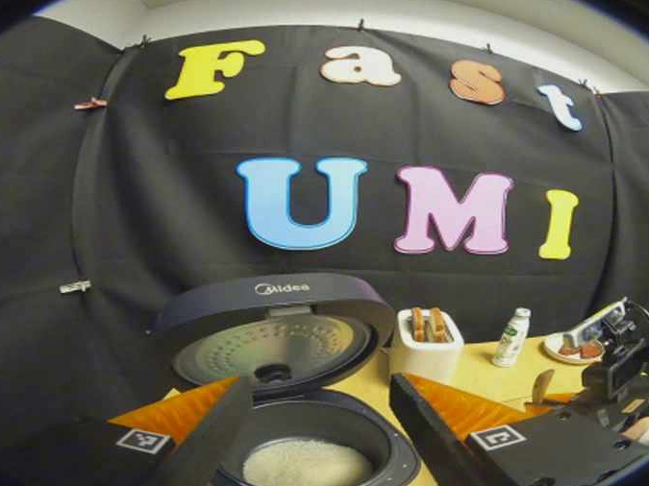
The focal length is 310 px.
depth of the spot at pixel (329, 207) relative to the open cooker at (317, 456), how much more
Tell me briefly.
Estimated 46.3 cm.
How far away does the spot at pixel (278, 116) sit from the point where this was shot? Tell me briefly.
75.2 cm.
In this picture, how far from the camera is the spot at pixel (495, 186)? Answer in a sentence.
It's roughly 80.2 cm from the lens.
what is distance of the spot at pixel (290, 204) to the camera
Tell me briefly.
Maybe 80.1 cm.
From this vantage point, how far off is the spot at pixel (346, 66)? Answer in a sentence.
Its depth is about 73.6 cm.
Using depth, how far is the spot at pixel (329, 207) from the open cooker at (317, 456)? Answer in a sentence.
It's about 65.7 cm.
